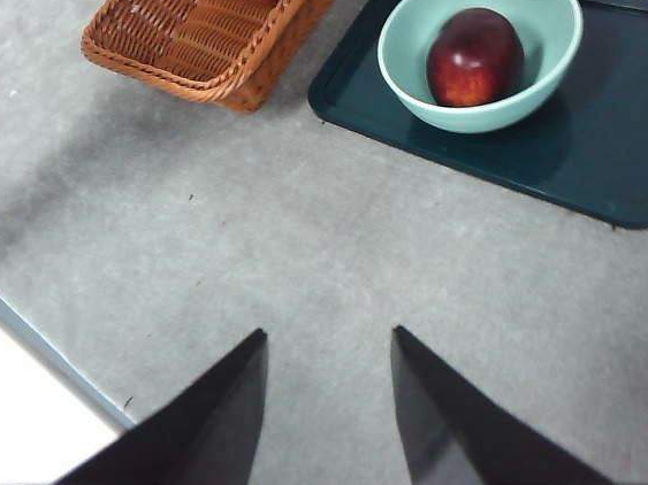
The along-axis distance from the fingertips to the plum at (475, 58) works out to 22.3 cm.
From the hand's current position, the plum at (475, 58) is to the right.
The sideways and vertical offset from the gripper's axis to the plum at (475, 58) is 8.9 cm right and 5.0 cm up.
